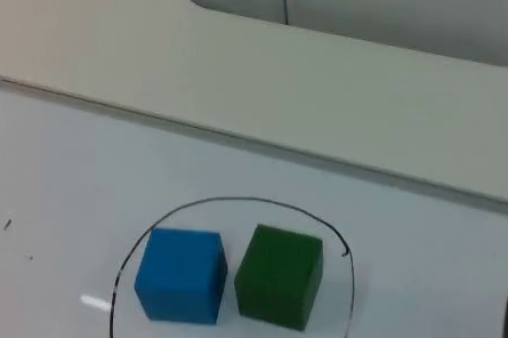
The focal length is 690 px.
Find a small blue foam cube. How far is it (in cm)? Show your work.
Pixel: (182, 271)
Opposite edges: (177, 320), (184, 229)
Span in pixels = √((184 - 177)² + (320 - 229)²) = 91 px
True span ≈ 6.5 cm
Depth = focal length × true span / span in pixels = 690 × 6.5 / 91 = 49.3 cm
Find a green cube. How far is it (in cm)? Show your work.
Pixel: (279, 276)
Opposite edges: (267, 320), (290, 232)
Span in pixels = √((290 - 267)² + (320 - 232)²) = 91 px
True span ≈ 6.5 cm
Depth = focal length × true span / span in pixels = 690 × 6.5 / 91 = 49.3 cm
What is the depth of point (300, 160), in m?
0.602
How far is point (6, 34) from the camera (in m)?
0.737
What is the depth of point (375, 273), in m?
0.525
